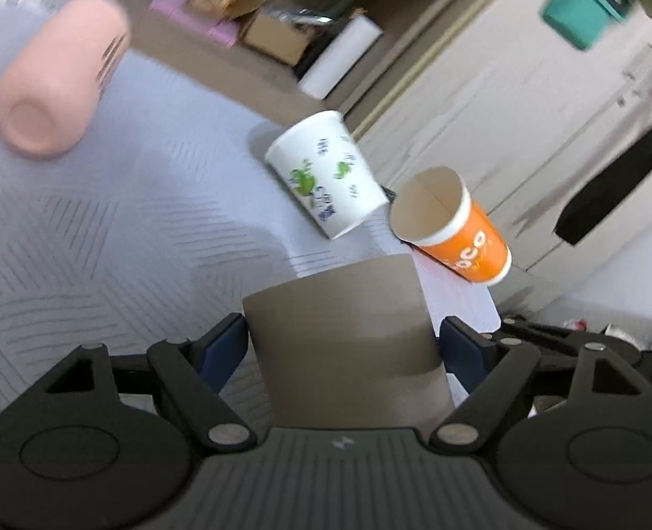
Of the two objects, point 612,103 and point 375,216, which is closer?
point 375,216

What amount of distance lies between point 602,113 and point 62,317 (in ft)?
2.974

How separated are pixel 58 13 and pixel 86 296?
0.556 ft

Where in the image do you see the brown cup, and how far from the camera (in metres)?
(344, 326), 0.121 metres

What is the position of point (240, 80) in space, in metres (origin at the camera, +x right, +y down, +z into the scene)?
(-0.137, -0.287, 0.553)

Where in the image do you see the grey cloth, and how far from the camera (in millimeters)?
(49, 248), 146 millimeters

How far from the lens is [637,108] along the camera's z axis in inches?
23.93

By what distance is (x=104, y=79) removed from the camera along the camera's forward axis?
0.171 metres

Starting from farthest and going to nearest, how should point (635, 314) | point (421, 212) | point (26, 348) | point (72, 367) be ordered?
point (635, 314) → point (421, 212) → point (26, 348) → point (72, 367)

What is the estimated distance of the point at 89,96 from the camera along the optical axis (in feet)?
0.509

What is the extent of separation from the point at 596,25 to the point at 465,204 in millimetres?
483

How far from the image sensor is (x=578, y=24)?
1.445 ft

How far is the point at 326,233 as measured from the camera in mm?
288

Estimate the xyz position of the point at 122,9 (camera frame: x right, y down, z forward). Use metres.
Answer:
(-0.332, -0.395, 0.456)

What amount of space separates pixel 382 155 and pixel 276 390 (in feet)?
1.956

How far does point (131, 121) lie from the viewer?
0.736 ft

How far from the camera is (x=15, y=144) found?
0.144m

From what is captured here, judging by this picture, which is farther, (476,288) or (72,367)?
(476,288)

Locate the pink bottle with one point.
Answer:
[62,75]

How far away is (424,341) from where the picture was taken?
130 mm
